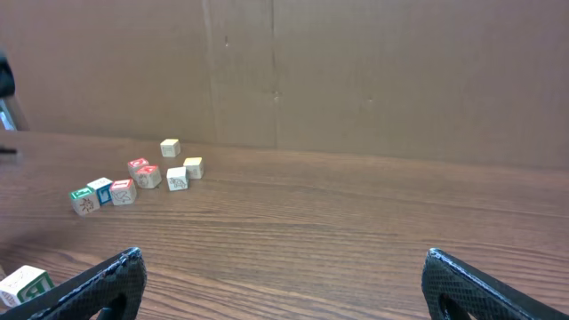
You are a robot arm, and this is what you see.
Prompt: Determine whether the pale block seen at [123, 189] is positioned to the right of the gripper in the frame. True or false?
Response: False

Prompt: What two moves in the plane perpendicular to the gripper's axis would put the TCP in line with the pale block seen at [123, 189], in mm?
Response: Left by 253 millimeters, then down by 162 millimeters

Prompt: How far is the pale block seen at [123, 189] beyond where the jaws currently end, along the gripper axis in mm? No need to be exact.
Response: About 319 millimeters

